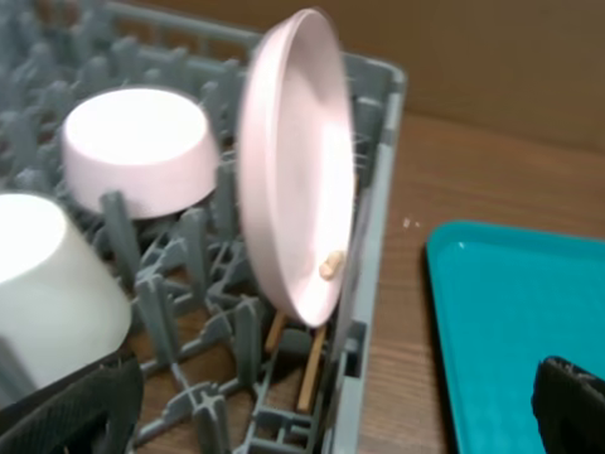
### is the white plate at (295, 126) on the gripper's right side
Nope

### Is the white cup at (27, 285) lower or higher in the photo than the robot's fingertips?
Higher

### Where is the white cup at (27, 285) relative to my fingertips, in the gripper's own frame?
5.3 inches to the left / 1.1 inches down / 3.0 inches forward

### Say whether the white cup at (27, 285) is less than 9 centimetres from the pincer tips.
Nope

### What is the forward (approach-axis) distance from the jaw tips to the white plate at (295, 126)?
8.4 inches

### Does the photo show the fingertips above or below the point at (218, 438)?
Above

